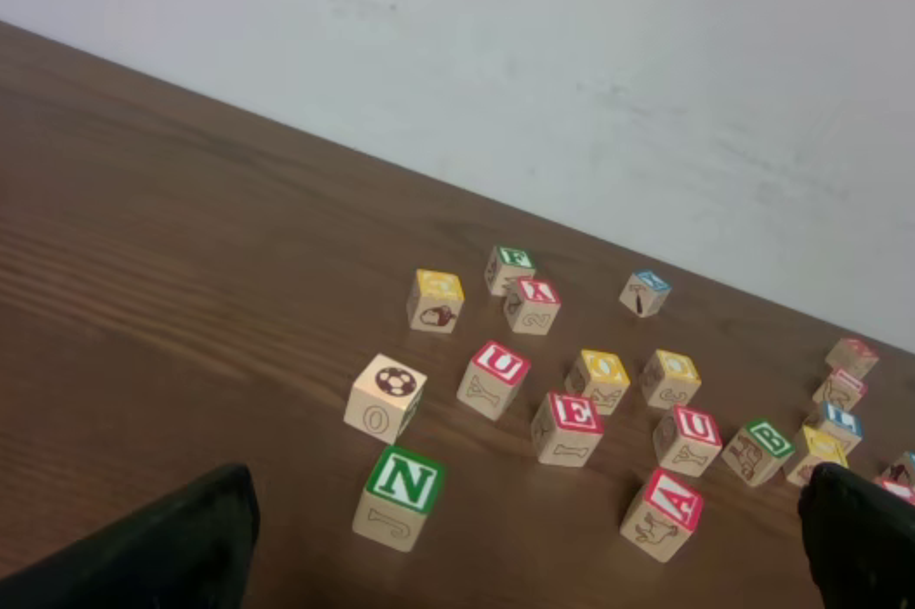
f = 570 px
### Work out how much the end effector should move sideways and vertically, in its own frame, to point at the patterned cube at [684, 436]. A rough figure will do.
It's 10 cm right and 16 cm down in the gripper's frame.

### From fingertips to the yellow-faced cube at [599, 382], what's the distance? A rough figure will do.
It's 28 cm.

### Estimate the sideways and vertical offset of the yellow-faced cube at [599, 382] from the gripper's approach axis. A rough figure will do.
Move 5 cm right and 14 cm down.

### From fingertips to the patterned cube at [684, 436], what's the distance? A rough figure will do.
It's 28 cm.

